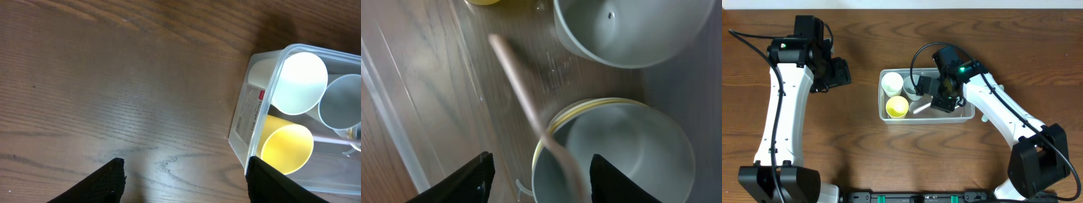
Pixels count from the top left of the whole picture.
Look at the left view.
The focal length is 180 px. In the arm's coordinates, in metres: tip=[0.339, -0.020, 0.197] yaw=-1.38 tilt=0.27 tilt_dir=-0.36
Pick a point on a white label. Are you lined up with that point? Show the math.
White label: pixel (248, 110)
Going straight down, the gripper lands at: (162, 93)
Offset right in the picture: about 0.121 m
Offset up in the picture: about -0.017 m
Picture right, in the arm's axes = (cos(yaw), sin(yaw)) = (cos(-1.38), sin(-1.38)) = (0.190, -0.982)
Picture up, in the arm's axes = (-sin(yaw), cos(yaw)) = (0.982, 0.190)
Move = offset right * picture right + offset up * picture up = 0.121 * (0.190, -0.982) + (-0.017) * (0.982, 0.190) = (0.006, -0.122) m
Target = tip + move = (0.339, -0.020) + (0.006, -0.122) = (0.345, -0.142) m
Length of the move = sqrt(0.006^2 + (-0.122)^2) = 0.122 m
Lined up (within 0.02 m)? 0.122 >= 0.02, so no
